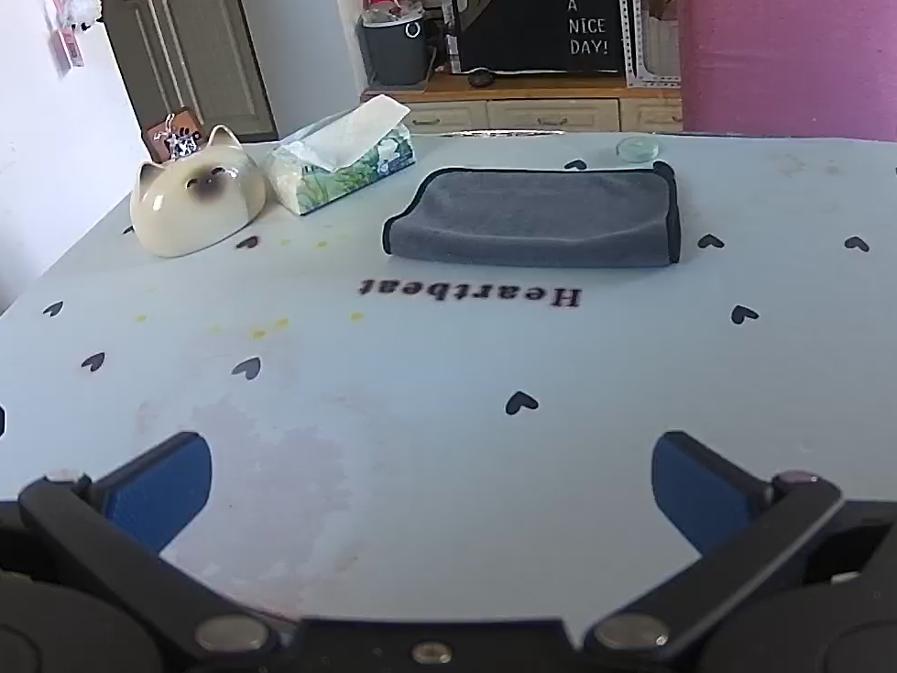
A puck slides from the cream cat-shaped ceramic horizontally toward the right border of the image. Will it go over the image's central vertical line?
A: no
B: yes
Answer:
B
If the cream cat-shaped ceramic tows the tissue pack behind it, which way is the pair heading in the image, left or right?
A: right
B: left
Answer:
B
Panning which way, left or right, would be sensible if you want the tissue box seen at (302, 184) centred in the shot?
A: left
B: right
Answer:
A
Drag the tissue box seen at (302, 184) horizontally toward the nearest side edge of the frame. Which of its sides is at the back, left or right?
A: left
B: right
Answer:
B
